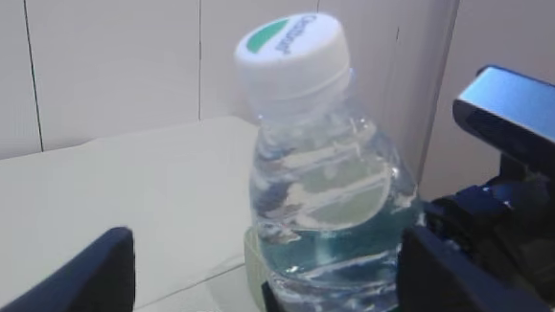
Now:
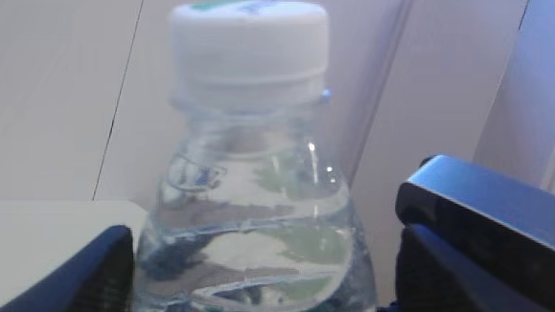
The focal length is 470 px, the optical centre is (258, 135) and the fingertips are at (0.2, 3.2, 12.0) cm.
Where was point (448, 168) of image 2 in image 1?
[496, 84]
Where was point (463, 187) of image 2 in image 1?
[509, 102]
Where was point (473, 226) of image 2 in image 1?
[515, 133]
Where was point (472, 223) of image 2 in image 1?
[514, 132]
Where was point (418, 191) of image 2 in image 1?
[467, 107]
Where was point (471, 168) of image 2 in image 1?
[520, 87]
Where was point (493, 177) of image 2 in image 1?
[535, 91]
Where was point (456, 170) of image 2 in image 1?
[503, 86]
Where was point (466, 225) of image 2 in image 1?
[510, 133]
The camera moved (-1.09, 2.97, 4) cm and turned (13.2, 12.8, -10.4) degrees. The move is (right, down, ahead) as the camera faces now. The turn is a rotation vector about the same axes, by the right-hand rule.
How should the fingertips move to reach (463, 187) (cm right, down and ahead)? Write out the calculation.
Match in image 1: (509, 102)
Lens distortion: small
Corrected for the turn = (509, 102) rotated by (-13.2, -12.8, 10.4) degrees = (382, 243)
Shift in x = 382 - 463 = -81 px
Pixels from centre = 382 - 258 = 124 px
Depth = (focal length × move right - pixels from centre × move ahead) / shift = (470 × (-1.09) - 124 × 4) / (-81) = (-512.3 - 496) / (-81) = -1008.3 / (-81) = 12.4 cm
Right of the camera = (x - centre x) × depth / focal length = (463 - 258) × 12.4 / 470 = 5.4 cm
Down from the camera = (y - centre y) × depth / focal length = (187 - 135) × 12.4 / 470 = 1.4 cm
Offset = (right, down, depth) - fingertips = (5.4, 1.4, 12.4) - (0.2, 3.2, 12.0) = (5.2, -1.8, 0.4) cm
Is that point where the fingertips would close? no
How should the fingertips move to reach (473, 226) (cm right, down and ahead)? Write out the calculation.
Match in image 1: (515, 133)
Lens distortion: small
Corrected for the turn = (515, 133) rotated by (-13.2, -12.8, 10.4) degrees = (385, 274)
Shift in x = 385 - 473 = -88 px
Pixels from centre = 385 - 258 = 127 px
Depth = (focal length × move right - pixels from centre × move ahead) / shift = (470 × (-1.09) - 127 × 4) / (-88) = (-512.3 - 508) / (-88) = -1020.3 / (-88) = 11.6 cm
Right of the camera = (x - centre x) × depth / focal length = (473 - 258) × 11.6 / 470 = 5.3 cm
Down from the camera = (y - centre y) × depth / focal length = (226 - 135) × 11.6 / 470 = 2.2 cm
Offset = (right, down, depth) - fingertips = (5.3, 2.2, 11.6) - (0.2, 3.2, 12.0) = (5.1, -1.0, -0.4) cm
Is that point where the fingertips would close? no
